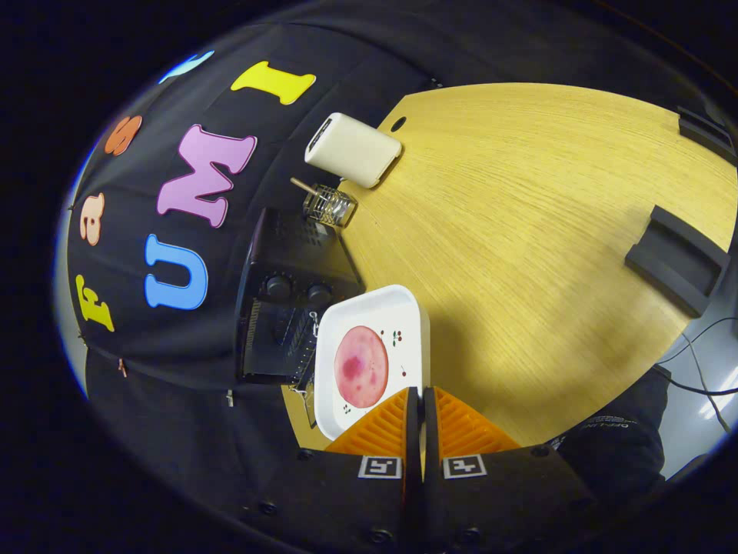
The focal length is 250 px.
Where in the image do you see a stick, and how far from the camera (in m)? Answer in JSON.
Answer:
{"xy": [304, 186], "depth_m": 0.582}

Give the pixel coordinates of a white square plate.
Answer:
(388, 308)

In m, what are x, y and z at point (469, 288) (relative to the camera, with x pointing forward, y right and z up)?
(0.244, 0.102, -0.014)

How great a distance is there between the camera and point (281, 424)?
0.879 m

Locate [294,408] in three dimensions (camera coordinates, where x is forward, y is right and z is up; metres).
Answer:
(0.712, -0.278, -0.490)

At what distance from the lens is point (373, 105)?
69.3 cm

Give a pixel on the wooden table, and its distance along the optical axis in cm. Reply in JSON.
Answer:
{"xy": [541, 231], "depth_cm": 18.3}

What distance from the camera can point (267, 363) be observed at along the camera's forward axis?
1.675 feet

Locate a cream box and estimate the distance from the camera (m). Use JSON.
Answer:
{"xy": [353, 150], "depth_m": 0.407}

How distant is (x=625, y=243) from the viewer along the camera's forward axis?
11.3 cm

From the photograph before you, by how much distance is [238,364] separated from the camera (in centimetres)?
42.5

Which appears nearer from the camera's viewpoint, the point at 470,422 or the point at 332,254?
the point at 470,422

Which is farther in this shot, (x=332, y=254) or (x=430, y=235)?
(x=332, y=254)

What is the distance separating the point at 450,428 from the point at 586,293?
154 mm

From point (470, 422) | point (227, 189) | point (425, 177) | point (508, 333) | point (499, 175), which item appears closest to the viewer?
point (470, 422)

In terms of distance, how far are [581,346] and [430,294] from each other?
18.3 centimetres

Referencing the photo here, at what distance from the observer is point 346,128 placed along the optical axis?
0.376m

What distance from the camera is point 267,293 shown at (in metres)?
0.347

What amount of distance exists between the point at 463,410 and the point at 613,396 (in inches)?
5.04

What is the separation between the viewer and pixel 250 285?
33.1 centimetres

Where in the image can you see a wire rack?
(301, 343)

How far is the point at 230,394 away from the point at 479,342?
1105 millimetres

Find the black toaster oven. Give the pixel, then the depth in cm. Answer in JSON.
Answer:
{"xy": [287, 254], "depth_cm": 37.2}
